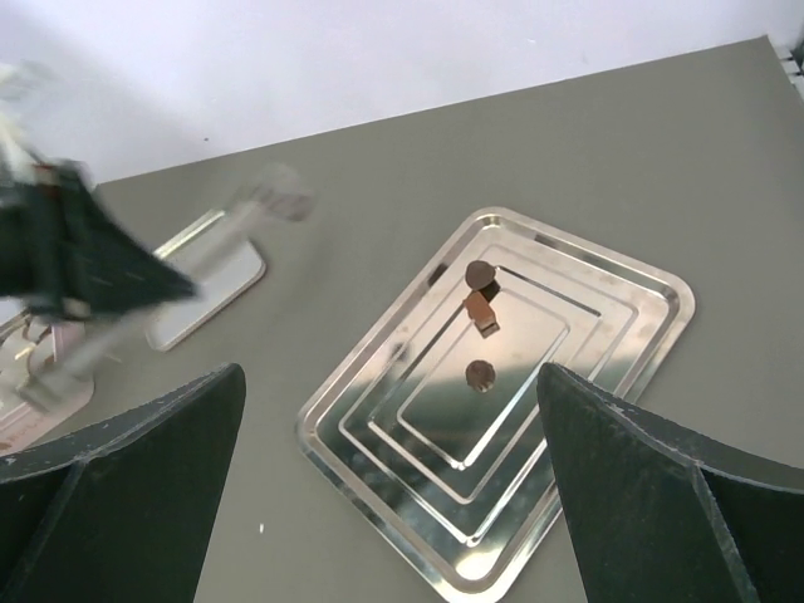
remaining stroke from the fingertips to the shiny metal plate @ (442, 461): 9.8 centimeters
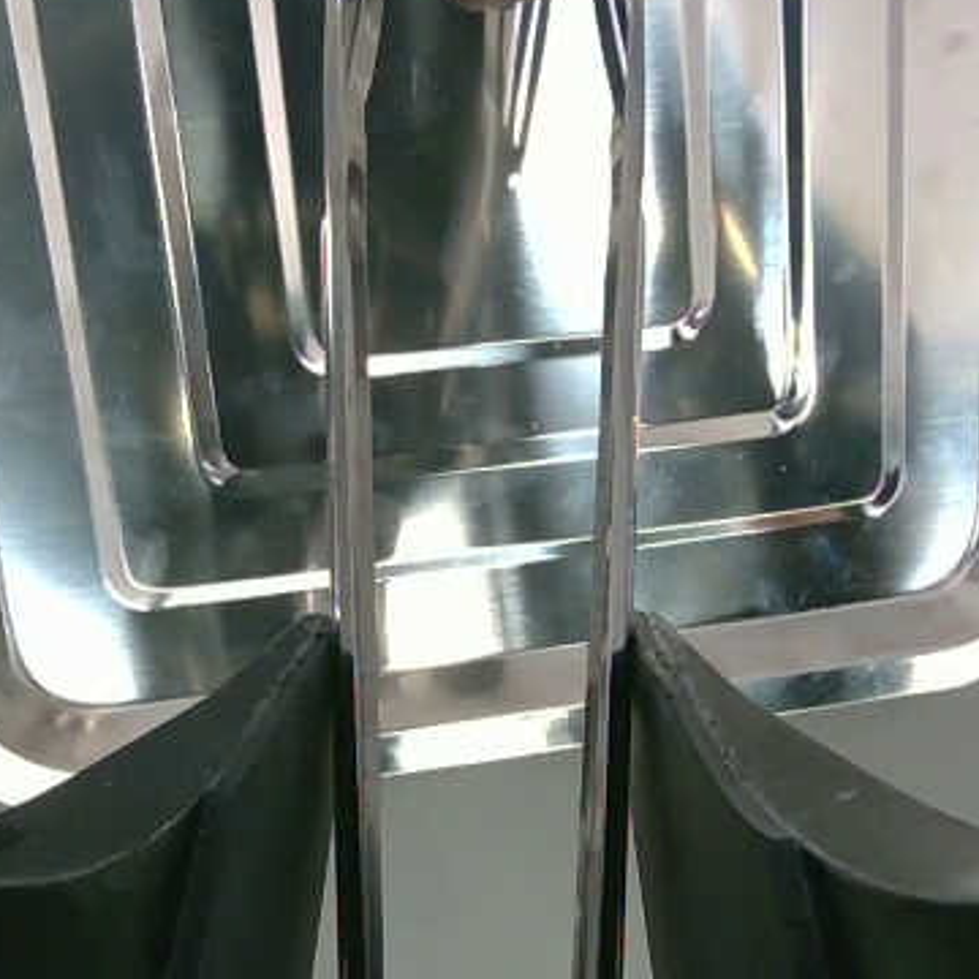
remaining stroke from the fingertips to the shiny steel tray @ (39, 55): 10.8 centimeters
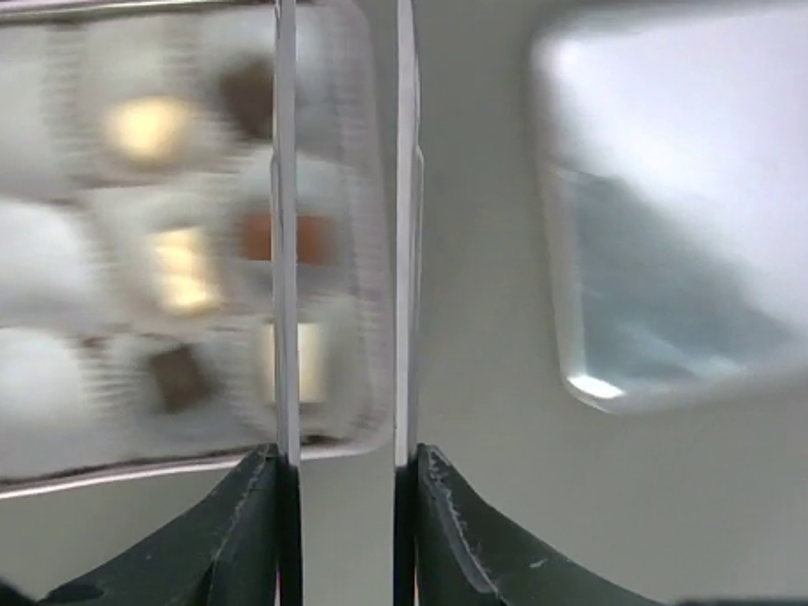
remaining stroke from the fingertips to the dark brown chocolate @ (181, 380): 11.6 centimeters
